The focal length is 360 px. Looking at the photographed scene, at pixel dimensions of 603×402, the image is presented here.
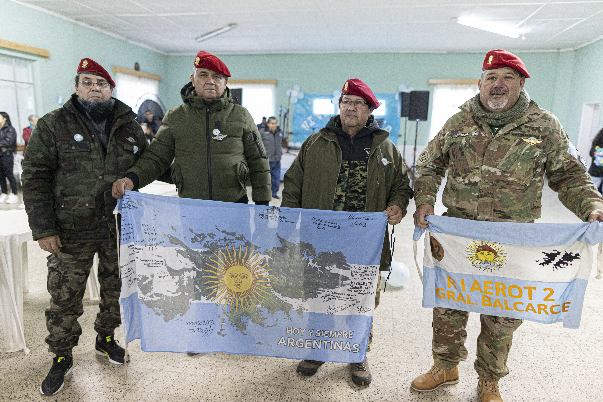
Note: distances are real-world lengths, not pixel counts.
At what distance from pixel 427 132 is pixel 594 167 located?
4.35 metres

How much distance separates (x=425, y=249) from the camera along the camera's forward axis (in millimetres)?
1676

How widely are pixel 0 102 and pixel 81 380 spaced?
638 cm

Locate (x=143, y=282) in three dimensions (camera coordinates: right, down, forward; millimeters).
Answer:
(-751, 389, 1736)

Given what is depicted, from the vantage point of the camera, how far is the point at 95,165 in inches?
68.3

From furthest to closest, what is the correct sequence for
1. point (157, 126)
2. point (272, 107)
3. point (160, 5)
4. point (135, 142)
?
point (272, 107), point (157, 126), point (160, 5), point (135, 142)

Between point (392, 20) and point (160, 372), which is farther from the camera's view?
point (392, 20)

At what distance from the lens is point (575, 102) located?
28.5 ft

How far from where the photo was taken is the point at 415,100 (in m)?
7.50

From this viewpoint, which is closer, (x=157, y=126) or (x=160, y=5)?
(x=160, y=5)

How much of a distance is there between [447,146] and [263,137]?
5329 millimetres

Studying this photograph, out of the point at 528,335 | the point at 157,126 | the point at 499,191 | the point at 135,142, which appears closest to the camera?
the point at 499,191

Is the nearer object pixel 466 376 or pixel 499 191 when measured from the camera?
pixel 499 191

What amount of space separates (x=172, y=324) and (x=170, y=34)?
26.4 feet

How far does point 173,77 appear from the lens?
10492 millimetres

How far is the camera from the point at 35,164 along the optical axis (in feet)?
5.41

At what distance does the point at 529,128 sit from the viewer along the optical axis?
1542 millimetres

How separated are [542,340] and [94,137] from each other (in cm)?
277

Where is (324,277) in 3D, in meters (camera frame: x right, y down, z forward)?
(0.11, 0.35, 1.69)

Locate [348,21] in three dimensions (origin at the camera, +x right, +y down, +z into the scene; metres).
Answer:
(0.88, -3.39, 6.88)

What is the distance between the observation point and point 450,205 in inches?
67.1

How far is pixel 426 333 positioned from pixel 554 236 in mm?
1095

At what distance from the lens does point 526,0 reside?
5457mm
